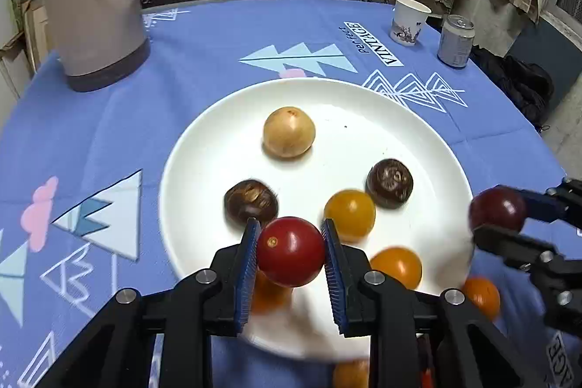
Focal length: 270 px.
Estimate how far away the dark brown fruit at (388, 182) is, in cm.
22.5
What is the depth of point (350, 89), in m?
0.279
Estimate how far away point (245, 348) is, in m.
0.148
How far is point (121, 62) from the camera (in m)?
0.317
